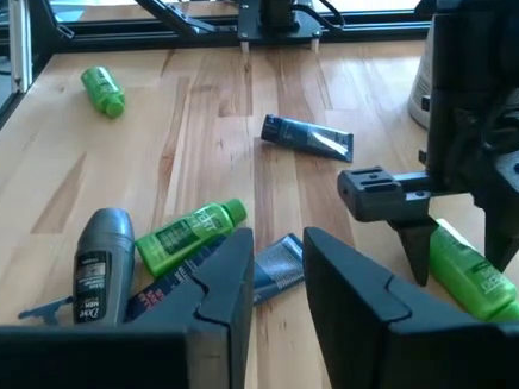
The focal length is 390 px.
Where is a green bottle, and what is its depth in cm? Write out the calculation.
Position in the image: (169, 244)
Endpoints: (143, 260), (244, 209)
Size in pixels = √((244 - 143)² + (260 - 209)²) = 113 px
Physical size ≈ 9.7 cm
Depth = focal length · physical size / size in pixels = 390 · 9.7 / 113 = 33.5 cm
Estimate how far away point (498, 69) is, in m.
0.21
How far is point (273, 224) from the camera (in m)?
0.36
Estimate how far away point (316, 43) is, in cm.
57.3
